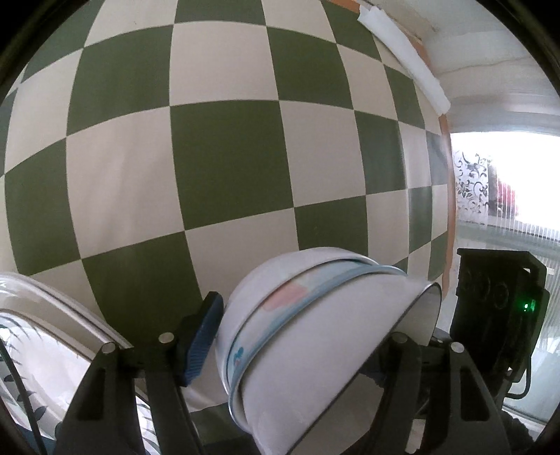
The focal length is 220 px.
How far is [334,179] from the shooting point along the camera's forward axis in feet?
0.53

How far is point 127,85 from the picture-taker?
0.08 metres

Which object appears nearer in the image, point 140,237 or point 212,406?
point 140,237

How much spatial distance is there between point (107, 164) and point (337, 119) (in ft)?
0.56

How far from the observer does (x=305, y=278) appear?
8.0 cm

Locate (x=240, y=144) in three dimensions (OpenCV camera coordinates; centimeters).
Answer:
(-2.6, -5.8, 12.5)

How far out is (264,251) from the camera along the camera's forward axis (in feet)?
0.47

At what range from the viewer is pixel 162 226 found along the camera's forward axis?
112mm

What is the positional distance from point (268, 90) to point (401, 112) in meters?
0.17

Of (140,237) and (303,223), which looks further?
(303,223)

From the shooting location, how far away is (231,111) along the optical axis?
0.12 m

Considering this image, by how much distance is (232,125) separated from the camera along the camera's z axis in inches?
4.73

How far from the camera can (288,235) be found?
150mm

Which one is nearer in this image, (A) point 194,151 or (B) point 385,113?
(A) point 194,151

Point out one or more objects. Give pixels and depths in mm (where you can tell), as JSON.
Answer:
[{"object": "white paper roll", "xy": [403, 53]}, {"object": "green-and-white checkered tablecloth", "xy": [209, 158], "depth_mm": 118}, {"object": "glass plate", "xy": [45, 336]}]

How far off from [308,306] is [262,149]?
10.5cm

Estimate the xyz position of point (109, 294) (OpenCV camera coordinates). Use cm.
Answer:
(-10.9, 3.6, 10.0)

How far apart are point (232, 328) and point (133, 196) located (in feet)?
0.30
